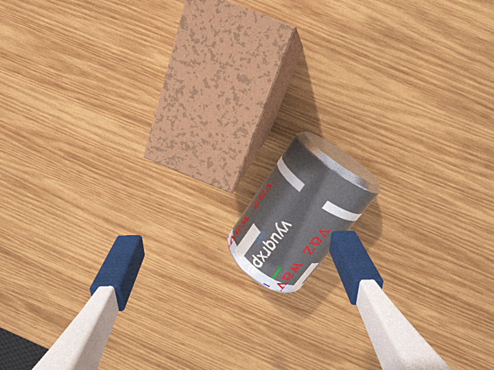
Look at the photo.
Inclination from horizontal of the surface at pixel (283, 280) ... 22°
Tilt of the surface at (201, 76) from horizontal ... 0°
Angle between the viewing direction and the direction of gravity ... 21°
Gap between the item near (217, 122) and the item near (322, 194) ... 1.7 cm
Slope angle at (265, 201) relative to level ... 55°
